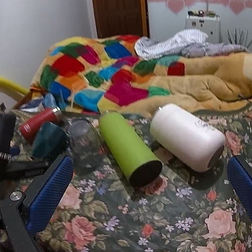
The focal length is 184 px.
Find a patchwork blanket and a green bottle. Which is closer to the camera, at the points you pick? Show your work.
Patchwork blanket: at (154, 79), depth ≈ 79.0 cm
Green bottle: at (129, 147), depth ≈ 31.2 cm
Depths: 31.2 < 79.0
Closer: green bottle
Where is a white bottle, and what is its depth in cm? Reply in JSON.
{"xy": [187, 137], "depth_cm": 30.0}
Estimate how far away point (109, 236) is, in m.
0.235
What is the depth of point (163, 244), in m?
0.219
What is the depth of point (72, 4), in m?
2.128
